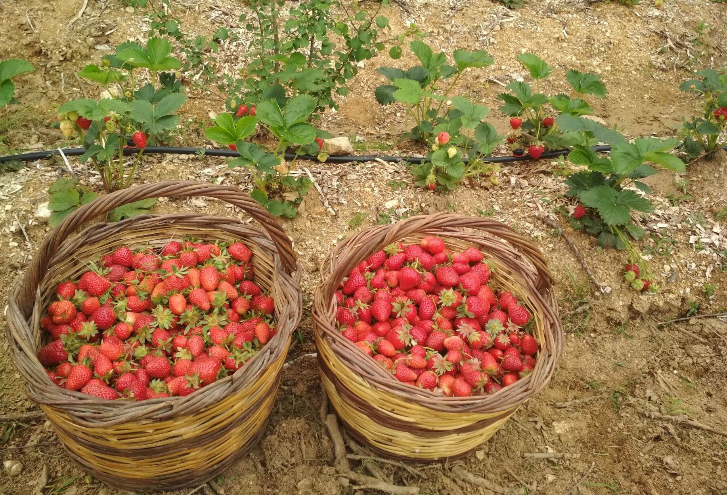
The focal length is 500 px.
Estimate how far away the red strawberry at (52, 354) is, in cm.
173.3
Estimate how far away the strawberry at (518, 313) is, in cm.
203.9
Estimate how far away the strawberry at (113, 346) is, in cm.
175.4
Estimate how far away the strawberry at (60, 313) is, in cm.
184.5
